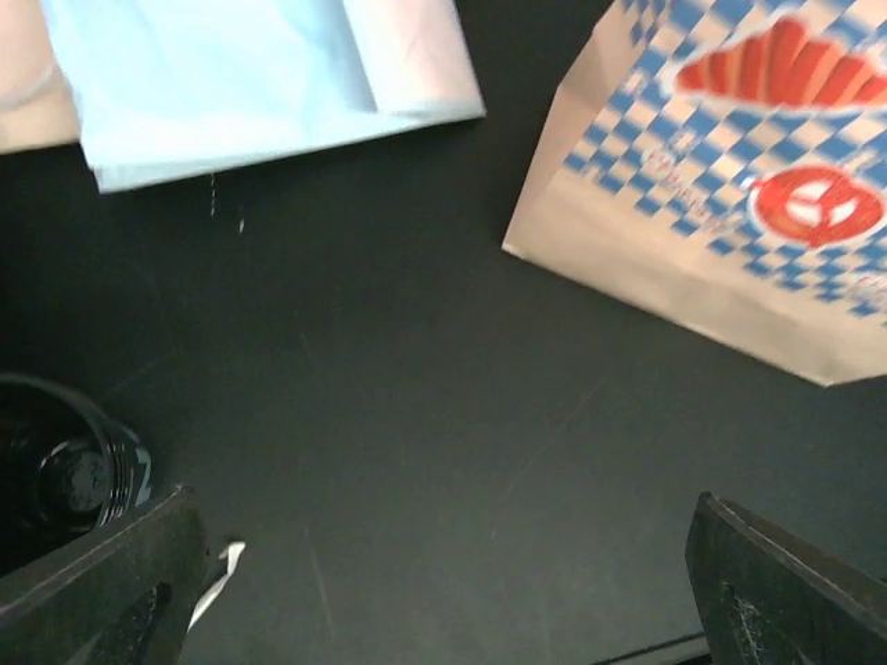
For alignment with the blue-checked paper bag at (707,186), what lateral step should the arm take in m? Answer in a sentence.
Laterally, the blue-checked paper bag at (707,186) lies away from the gripper tips by 0.124 m to the right.
If the gripper moves 0.12 m in the direction it points, is it still short of the blue-checked paper bag at (707,186), or not?
Yes.
The blue-checked paper bag at (707,186) relative to the end effector axis, up/down, as seen from the wrist camera in m? Answer in a sentence.
Aligning the fingers with the blue-checked paper bag at (707,186), as seen in the wrist camera, takes a vertical move of 0.024 m up.
